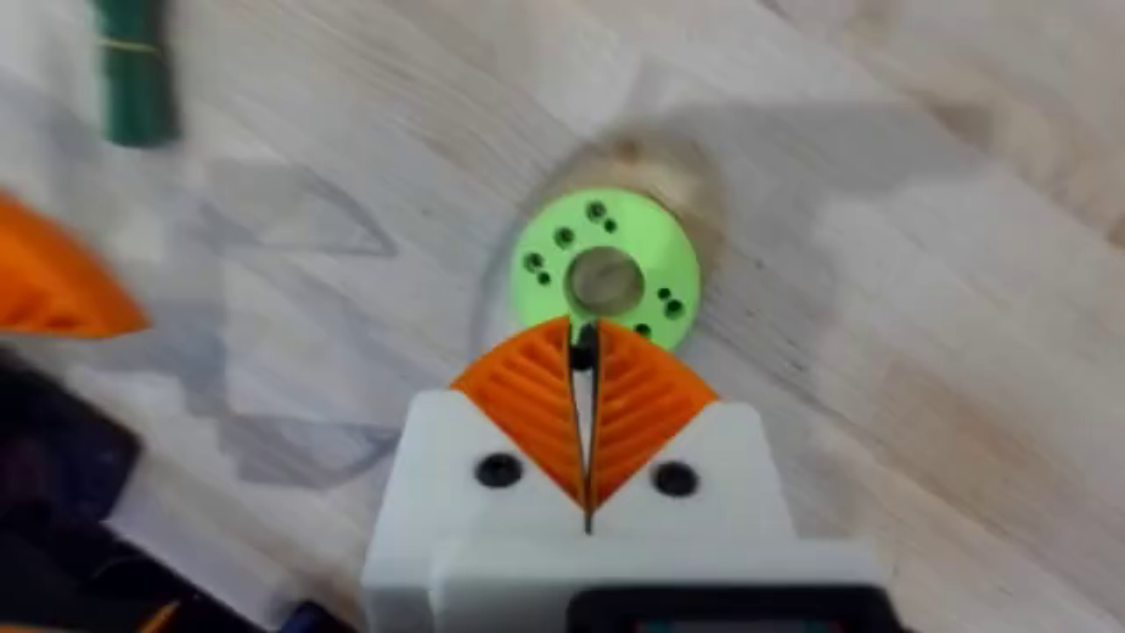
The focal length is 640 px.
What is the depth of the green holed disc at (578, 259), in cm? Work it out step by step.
Physical size ≈ 8.7 cm
Edges: (514, 251), (699, 276)
Apparent size = √((699 - 514)² + (276 - 251)²) = 187 px
Distance = focal length · physical size / apparent size = 640 · 8.7 / 187 = 29.8 cm
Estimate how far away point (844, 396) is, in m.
0.322
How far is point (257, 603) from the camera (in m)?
0.398
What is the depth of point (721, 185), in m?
0.304
